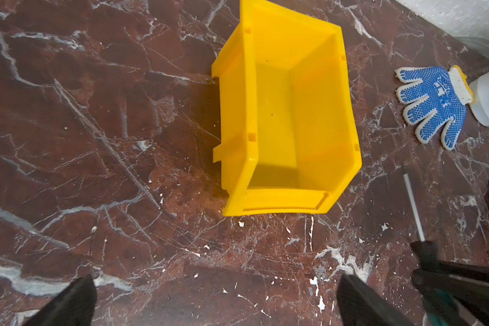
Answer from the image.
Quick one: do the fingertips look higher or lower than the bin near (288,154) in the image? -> lower
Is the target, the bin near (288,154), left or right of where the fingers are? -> right
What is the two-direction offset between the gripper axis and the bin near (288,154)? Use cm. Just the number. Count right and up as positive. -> (8.7, -5.3)
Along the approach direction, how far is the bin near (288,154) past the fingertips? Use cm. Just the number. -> 20.3
